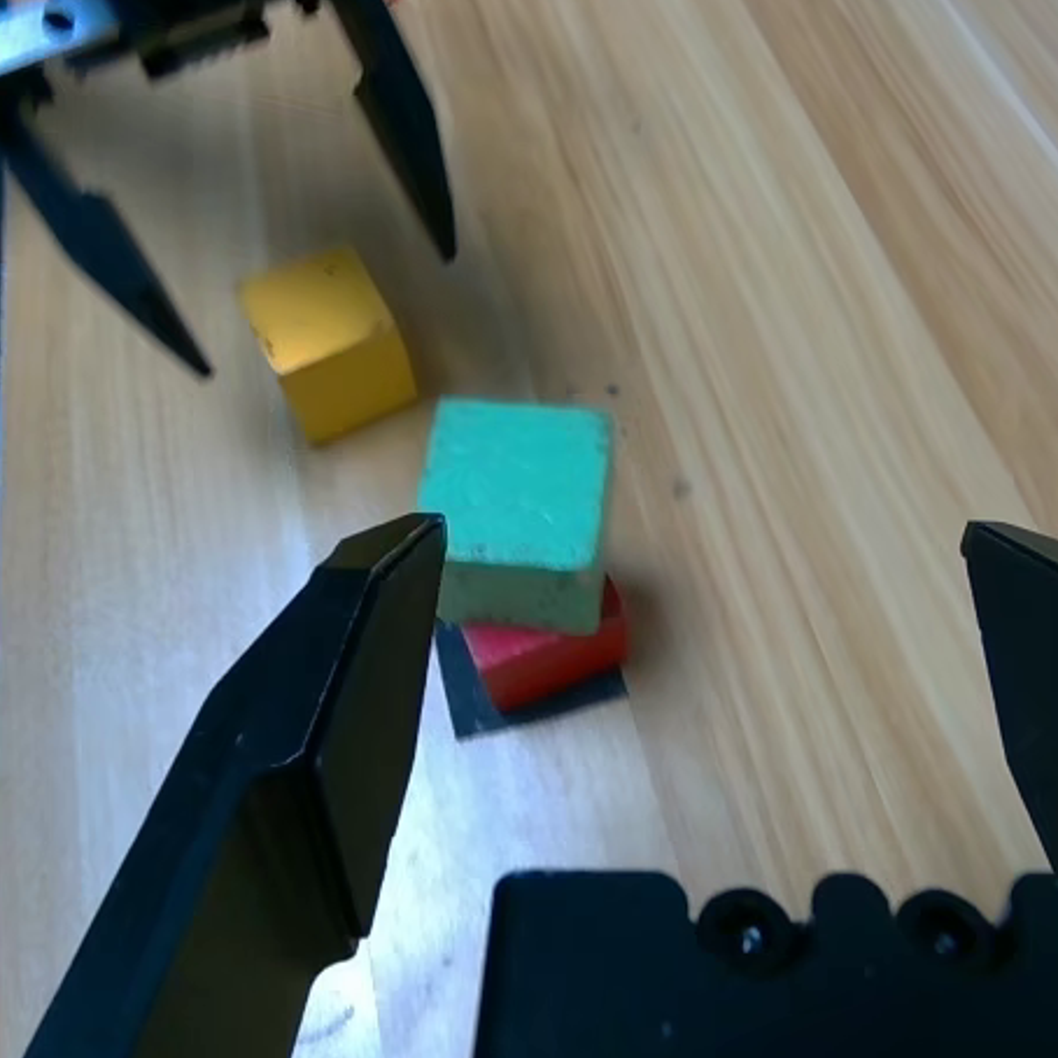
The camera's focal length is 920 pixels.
Estimate the distance between the camera and the red block at (525, 667).
[A] 23.6 centimetres [B] 147.7 centimetres [C] 43.5 centimetres [D] 80.1 centimetres
=> A
Estimate the distance between the camera and the green block at (513, 471).
[A] 14.3 centimetres [B] 21.3 centimetres
=> B
Estimate the distance between the camera and the yellow block at (318, 313).
[A] 18.2 centimetres [B] 43.3 centimetres [C] 28.1 centimetres
=> C
I'm curious how wide the yellow block at (318, 313) is.
[A] 3.8 centimetres [B] 2.0 centimetres [C] 1.1 centimetres [D] 0.6 centimetres
=> A
